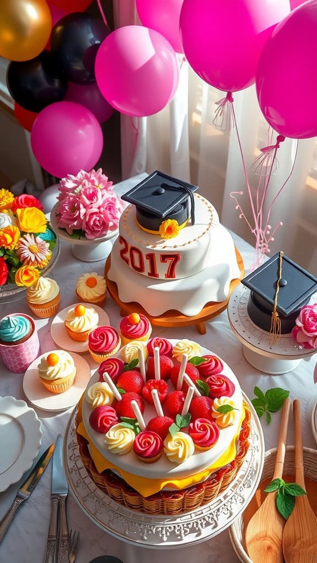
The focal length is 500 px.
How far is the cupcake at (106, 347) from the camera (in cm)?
124.3
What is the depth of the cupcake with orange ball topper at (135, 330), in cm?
123.5
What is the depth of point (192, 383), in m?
0.98
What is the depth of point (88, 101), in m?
1.88
